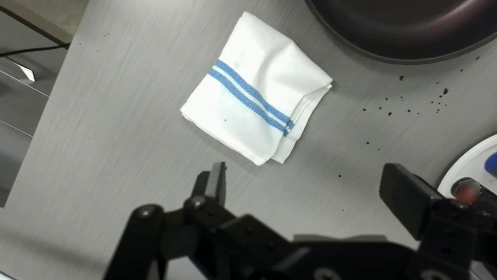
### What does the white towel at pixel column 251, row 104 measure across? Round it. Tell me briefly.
Around 6in across.

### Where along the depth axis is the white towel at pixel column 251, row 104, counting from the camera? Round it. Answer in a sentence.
The camera is 15in from the white towel at pixel column 251, row 104.

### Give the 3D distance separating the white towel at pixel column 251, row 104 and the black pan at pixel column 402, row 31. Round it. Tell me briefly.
Around 8in, point to point.

